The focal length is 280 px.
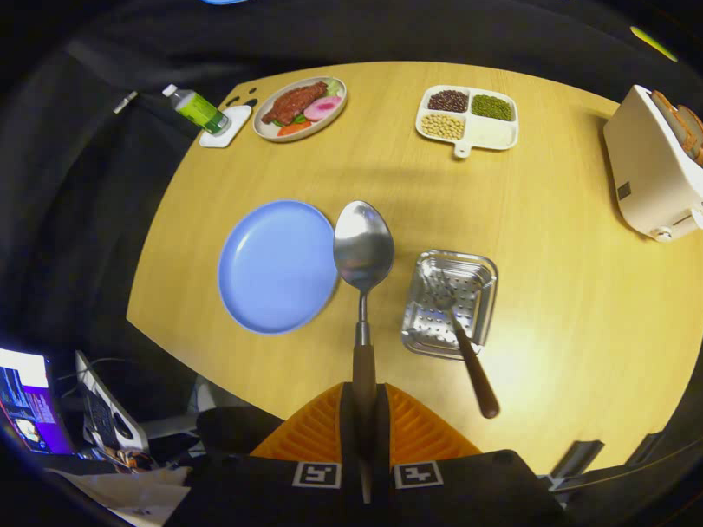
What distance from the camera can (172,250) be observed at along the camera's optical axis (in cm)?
50.4

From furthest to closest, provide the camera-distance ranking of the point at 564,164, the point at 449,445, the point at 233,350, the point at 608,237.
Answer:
the point at 233,350
the point at 564,164
the point at 608,237
the point at 449,445

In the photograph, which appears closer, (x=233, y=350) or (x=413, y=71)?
(x=233, y=350)

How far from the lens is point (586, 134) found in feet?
0.981

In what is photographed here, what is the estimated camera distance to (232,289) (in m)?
0.405

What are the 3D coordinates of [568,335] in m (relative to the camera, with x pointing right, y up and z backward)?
(0.247, -0.092, -0.245)

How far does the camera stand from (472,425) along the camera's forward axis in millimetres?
255

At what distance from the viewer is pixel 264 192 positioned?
1.481 feet

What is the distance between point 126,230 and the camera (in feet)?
2.451

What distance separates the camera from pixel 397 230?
35.7 cm

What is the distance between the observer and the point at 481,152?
34.7 centimetres

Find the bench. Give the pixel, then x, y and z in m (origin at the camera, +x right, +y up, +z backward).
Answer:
(586, 318), at (0.273, -0.070, -0.242)

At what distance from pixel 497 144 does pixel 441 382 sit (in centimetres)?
36.9

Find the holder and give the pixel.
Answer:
(449, 305)

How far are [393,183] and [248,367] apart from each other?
37.0 cm

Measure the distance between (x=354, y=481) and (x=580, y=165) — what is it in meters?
0.472

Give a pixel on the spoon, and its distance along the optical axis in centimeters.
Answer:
(363, 253), 18.4 centimeters

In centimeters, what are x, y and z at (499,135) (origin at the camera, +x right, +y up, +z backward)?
(20.9, 21.6, -33.1)

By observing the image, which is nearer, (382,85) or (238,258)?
(238,258)

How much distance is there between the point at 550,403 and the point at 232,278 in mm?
478
